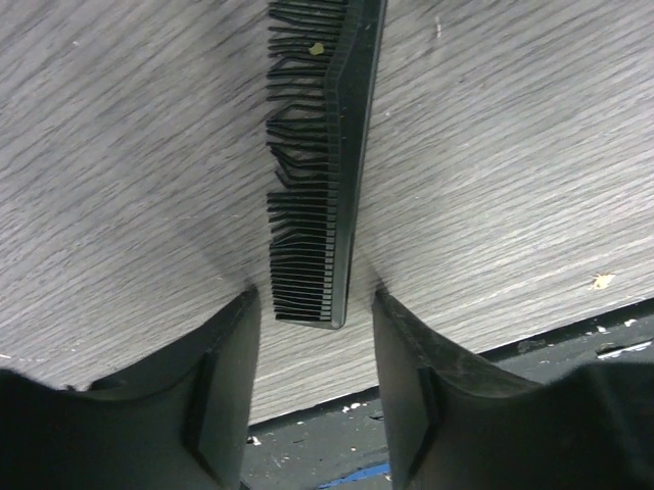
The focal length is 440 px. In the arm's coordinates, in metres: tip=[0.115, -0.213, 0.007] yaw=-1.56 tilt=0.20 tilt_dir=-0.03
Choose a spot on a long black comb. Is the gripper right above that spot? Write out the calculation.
Long black comb: pixel (324, 43)
Where the gripper would land: (313, 300)
Gap right in the image ≈ 0.004 m
Gap up in the image ≈ 0.082 m
Image right, in the arm's axes = (cos(yaw), sin(yaw)) = (cos(-1.56), sin(-1.56)) = (0.011, -1.000)
Image up, in the arm's axes = (-sin(yaw), cos(yaw)) = (1.000, 0.011)
Move = gap right · image right + gap up · image up = 0.004 · (0.011, -1.000) + 0.082 · (1.000, 0.011) = (0.082, -0.003) m
New position = tip + move = (0.115, -0.213) + (0.082, -0.003) = (0.197, -0.216) m
Distance to move = √(0.082² + (-0.003)²) = 0.082 m
Lined up (within 0.02 m)? 0.082 ≥ 0.02, so no
